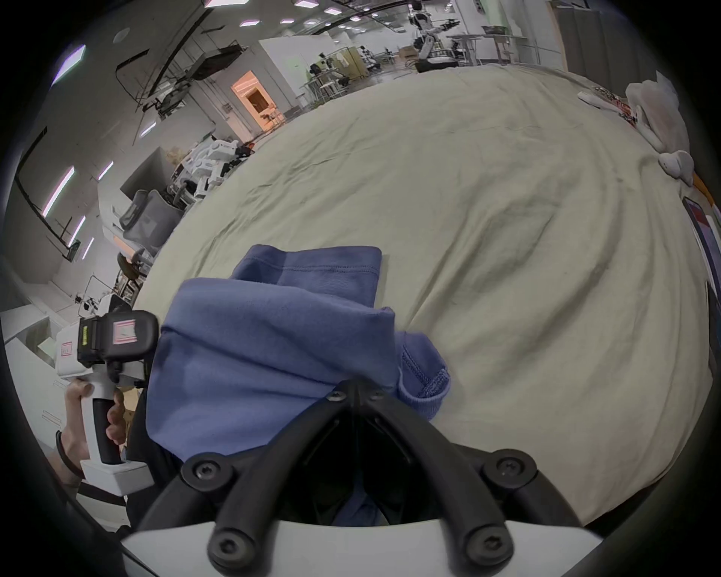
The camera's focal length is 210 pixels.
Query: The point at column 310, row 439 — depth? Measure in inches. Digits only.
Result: 2.5
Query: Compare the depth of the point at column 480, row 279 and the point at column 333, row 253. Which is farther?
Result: point at column 333, row 253
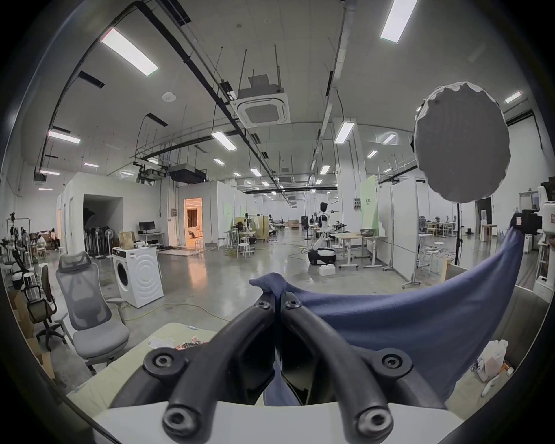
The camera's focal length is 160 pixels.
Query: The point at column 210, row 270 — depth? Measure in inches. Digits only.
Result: 151.6
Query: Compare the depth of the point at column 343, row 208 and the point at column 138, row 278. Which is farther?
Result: point at column 343, row 208
